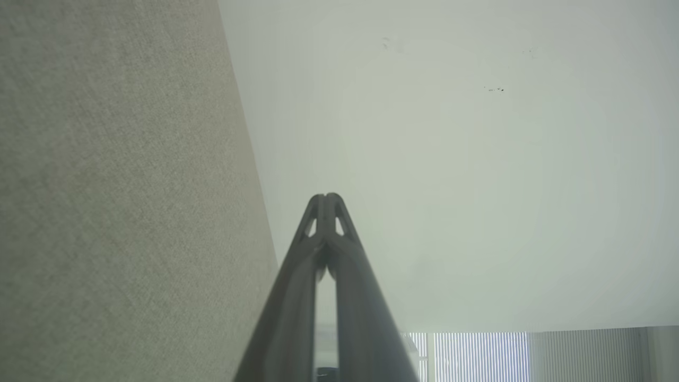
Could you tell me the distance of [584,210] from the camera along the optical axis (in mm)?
580

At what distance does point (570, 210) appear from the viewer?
58.3cm

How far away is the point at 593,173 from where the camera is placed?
21.40 inches

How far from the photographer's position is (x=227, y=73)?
0.289 metres

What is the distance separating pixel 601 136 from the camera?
0.509 m

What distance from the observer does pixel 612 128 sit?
19.74 inches

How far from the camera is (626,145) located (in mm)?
501
